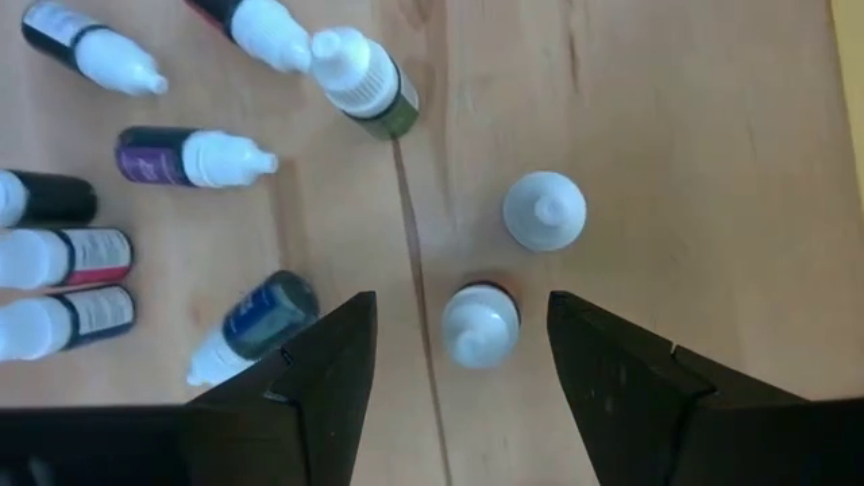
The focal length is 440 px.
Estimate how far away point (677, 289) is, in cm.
12.0
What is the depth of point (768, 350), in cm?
11.6
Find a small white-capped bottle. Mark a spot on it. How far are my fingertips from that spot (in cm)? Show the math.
Where the fingertips would meet: pixel (471, 315), depth ~ 10.9 cm
Small white-capped bottle: pixel (97, 53), depth ~ 13.5 cm
Forward = object depth - fingertip depth = 13.5 - 10.9 = 2.6 cm
Right of the fingertips ~ -11.4 cm
Down from the fingertips ~ -7.7 cm
Straight-line distance = sqrt(forward**2 + right**2 + down**2) = sqrt(2.6**2 + (-11.4)**2 + (-7.7)**2) = 14.0 cm
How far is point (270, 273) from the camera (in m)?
0.144
